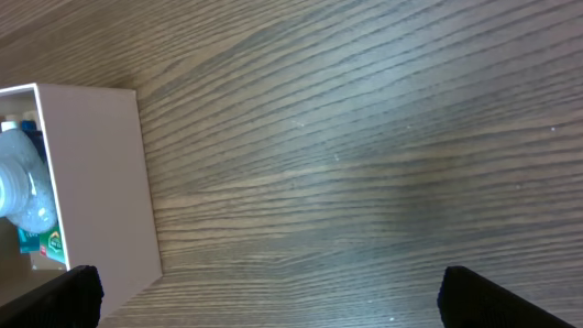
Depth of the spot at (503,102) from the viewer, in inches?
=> 10.0
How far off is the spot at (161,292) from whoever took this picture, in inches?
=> 13.9
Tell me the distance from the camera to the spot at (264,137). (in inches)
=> 11.9
